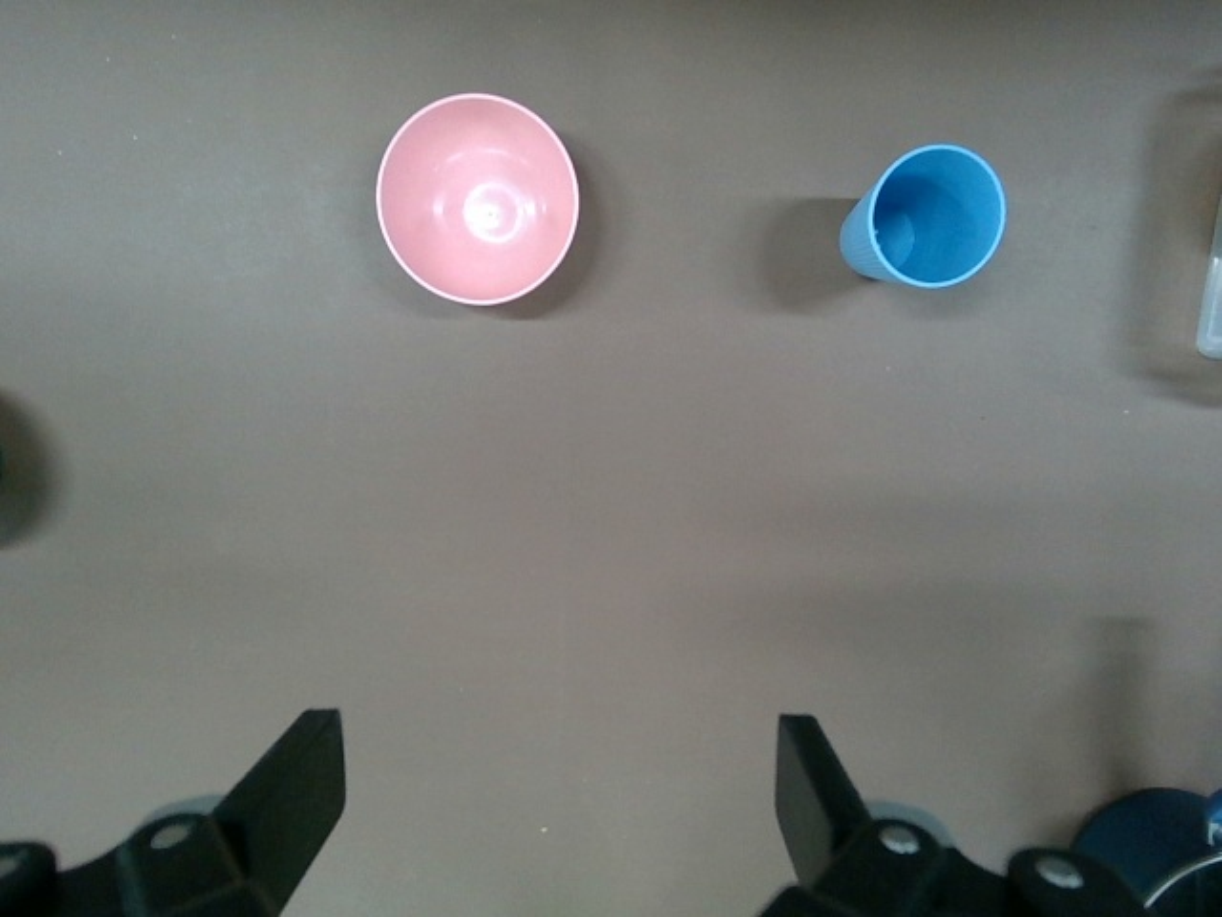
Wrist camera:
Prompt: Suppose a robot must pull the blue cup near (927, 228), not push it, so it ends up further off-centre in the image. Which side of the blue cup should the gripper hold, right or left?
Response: Right

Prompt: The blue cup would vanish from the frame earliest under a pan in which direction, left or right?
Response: Left

